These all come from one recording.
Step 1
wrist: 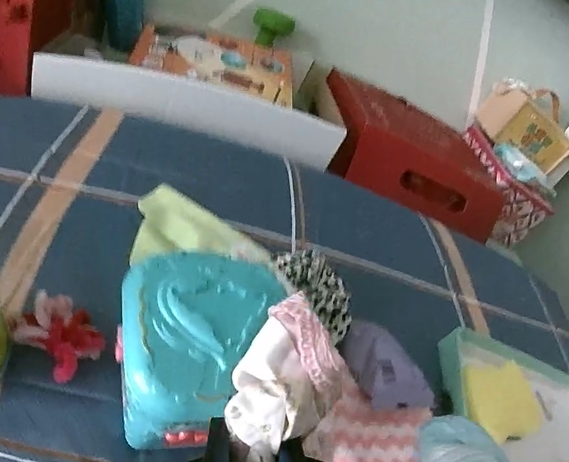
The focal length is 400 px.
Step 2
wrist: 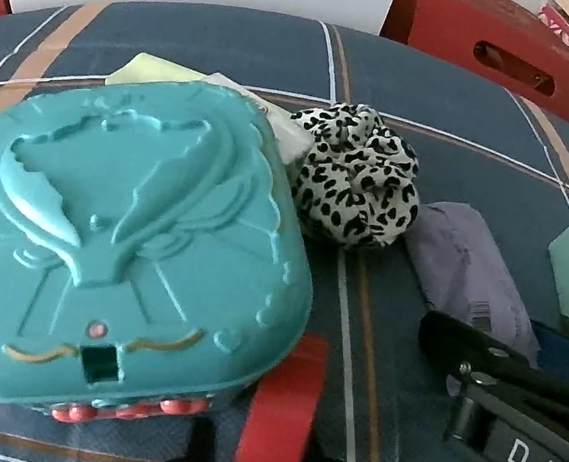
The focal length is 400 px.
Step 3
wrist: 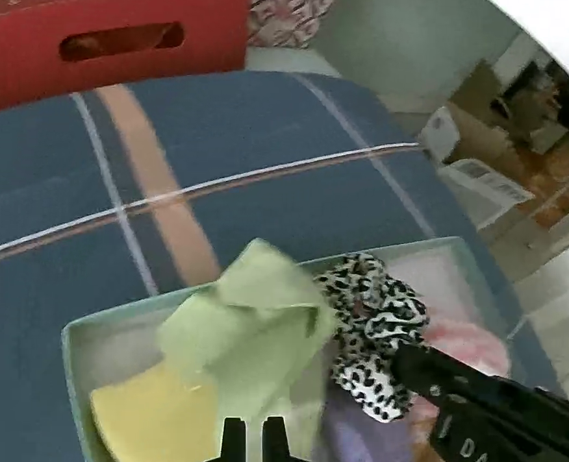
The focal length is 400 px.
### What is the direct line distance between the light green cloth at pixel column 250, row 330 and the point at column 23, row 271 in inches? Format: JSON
{"estimate_in": 5.6}

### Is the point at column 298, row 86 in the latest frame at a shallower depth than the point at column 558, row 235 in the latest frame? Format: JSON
{"estimate": true}

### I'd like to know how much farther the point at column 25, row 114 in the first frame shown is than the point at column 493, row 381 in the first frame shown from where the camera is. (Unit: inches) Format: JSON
{"estimate_in": 1.9}

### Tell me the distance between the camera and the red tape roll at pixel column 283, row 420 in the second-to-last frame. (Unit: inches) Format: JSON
{"estimate_in": 3.4}

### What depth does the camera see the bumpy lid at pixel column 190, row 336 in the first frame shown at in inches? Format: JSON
{"estimate_in": 6.1}

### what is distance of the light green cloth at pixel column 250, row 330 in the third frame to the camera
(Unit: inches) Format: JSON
{"estimate_in": 7.2}

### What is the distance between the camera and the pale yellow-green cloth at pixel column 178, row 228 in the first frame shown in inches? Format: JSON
{"estimate_in": 12.0}

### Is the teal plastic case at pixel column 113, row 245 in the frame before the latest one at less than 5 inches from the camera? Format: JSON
{"estimate": true}

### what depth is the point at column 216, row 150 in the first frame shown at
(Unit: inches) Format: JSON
{"estimate_in": 16.6}

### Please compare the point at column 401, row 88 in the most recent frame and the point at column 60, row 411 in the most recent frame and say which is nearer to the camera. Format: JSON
{"estimate": "point at column 60, row 411 in the most recent frame"}

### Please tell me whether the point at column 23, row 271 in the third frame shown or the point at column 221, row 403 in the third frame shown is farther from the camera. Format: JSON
{"estimate": "point at column 23, row 271 in the third frame shown"}

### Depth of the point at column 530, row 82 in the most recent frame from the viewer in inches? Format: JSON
{"estimate_in": 56.5}

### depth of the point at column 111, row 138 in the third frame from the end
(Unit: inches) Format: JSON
{"estimate_in": 14.4}

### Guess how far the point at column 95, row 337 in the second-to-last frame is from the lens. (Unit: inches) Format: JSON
{"estimate_in": 2.3}

